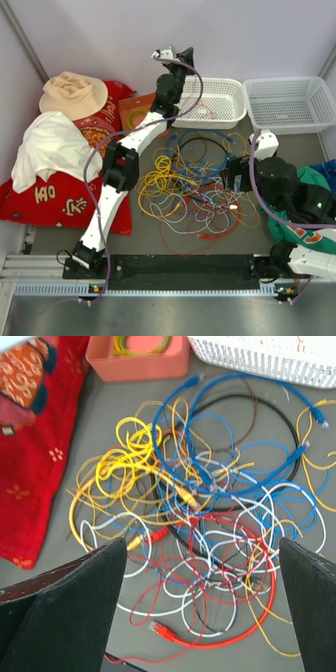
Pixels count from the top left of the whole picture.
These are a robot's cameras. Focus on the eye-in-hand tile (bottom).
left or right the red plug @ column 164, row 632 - left
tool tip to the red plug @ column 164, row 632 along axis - 3.4 cm
